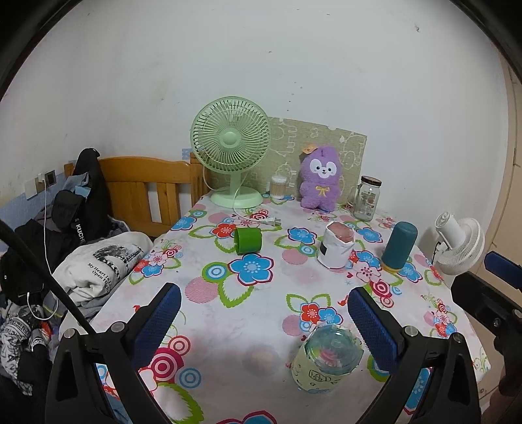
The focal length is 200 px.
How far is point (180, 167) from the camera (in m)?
0.685
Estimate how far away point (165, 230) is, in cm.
82.4
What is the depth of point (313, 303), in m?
0.300
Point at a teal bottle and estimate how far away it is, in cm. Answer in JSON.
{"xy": [399, 246], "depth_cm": 35.1}
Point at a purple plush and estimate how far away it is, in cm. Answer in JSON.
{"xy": [321, 178], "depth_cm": 61.0}
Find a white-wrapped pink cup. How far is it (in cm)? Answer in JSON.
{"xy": [337, 245], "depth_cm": 35.0}
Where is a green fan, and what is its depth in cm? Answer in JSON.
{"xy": [231, 153], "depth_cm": 48.9}
